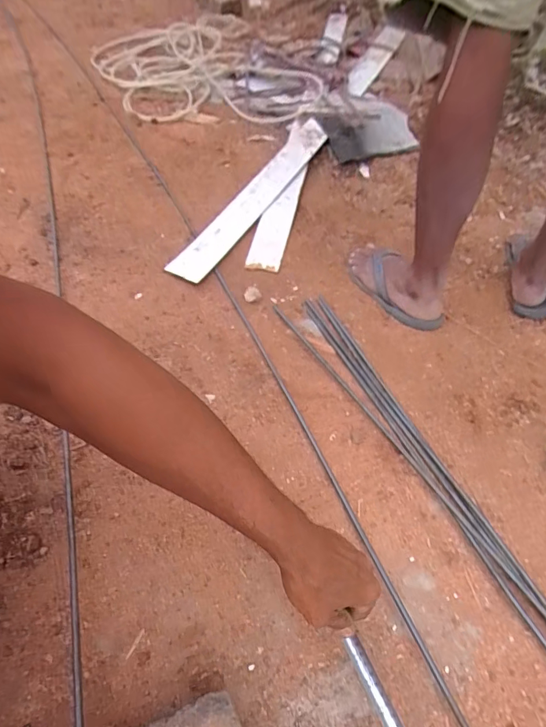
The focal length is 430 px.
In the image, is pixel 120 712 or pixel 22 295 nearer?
pixel 22 295

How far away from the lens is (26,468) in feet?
1.885

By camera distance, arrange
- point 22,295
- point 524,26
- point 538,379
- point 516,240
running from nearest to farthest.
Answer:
point 22,295 < point 524,26 < point 538,379 < point 516,240

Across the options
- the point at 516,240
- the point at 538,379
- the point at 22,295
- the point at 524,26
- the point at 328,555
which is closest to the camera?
the point at 22,295

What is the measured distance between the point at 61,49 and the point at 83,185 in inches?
38.35

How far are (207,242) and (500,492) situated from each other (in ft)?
2.422

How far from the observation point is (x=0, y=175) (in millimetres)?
1125

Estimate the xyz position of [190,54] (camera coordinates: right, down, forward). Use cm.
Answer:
(-29.6, -100.6, 180.3)

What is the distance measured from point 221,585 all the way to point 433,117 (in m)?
0.705

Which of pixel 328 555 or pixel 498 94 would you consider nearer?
pixel 328 555

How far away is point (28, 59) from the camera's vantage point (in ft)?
5.383

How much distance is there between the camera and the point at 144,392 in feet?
0.924

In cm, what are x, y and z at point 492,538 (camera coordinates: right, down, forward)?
(30.3, 25.0, 55.1)

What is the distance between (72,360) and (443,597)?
0.514 m

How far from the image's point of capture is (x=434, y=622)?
47.4 cm

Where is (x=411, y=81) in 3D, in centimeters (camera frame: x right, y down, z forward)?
(43.2, -82.5, 162.5)

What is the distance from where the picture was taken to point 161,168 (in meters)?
1.259

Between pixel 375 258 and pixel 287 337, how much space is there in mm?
277

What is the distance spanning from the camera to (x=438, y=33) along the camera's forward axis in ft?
2.321

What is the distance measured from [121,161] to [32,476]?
3.042 feet

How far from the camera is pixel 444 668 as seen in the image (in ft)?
1.425

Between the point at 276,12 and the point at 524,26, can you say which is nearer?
the point at 524,26

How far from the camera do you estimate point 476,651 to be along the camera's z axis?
0.449 m
